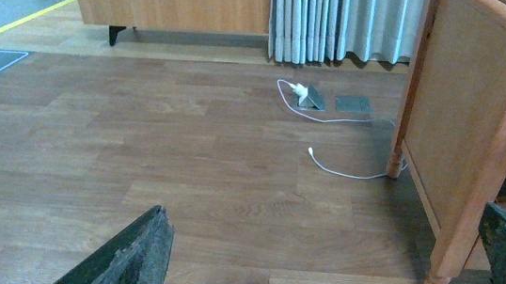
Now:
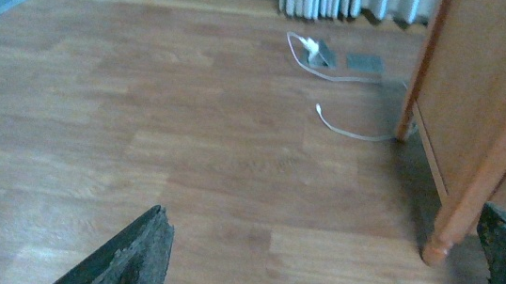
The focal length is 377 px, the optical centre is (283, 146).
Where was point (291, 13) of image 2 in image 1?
[280, 60]
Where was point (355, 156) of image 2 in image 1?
[349, 196]
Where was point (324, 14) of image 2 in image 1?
[312, 60]
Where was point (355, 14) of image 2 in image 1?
[340, 58]
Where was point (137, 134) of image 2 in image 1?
[133, 184]
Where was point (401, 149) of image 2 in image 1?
[393, 186]
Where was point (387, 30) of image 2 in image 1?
[373, 71]
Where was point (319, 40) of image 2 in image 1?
[308, 85]
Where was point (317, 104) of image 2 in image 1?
[309, 147]
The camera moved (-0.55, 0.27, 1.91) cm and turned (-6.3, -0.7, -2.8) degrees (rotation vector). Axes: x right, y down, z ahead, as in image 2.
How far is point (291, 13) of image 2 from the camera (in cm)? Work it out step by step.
In image 1: (280, 60)
Lens distortion: small
Corrected for the turn = (280, 60) rotated by (6.3, 0.7, 2.8) degrees = (290, 15)
Parallax in y = 15 - 13 = 2 px, too small to triangulate
Estimated depth: about 152.0 cm
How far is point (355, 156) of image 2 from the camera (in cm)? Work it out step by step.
In image 1: (349, 196)
Lens distortion: small
Corrected for the turn = (349, 196) rotated by (6.3, 0.7, 2.8) degrees = (352, 158)
Parallax in x = 352 - 355 = -3 px, too small to triangulate
Estimated depth: about 93.0 cm
